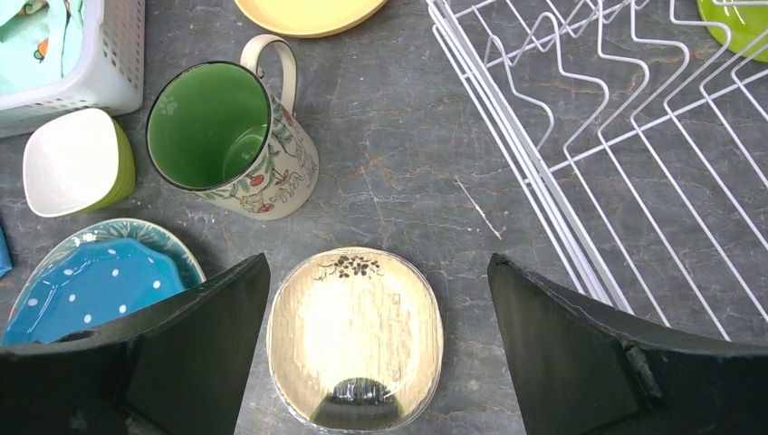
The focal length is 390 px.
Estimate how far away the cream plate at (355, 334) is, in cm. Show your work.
Actual size ≈ 15.1 cm
Edge pixels: (266, 339), (443, 339)
Size in pixels = 443 − 266 = 177 px
Depth = focal length × actual size ÷ size in pixels = 390 × 15.1 ÷ 177 = 33.3 cm
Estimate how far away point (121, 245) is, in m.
0.358
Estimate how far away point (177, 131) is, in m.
0.311
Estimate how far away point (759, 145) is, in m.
0.320
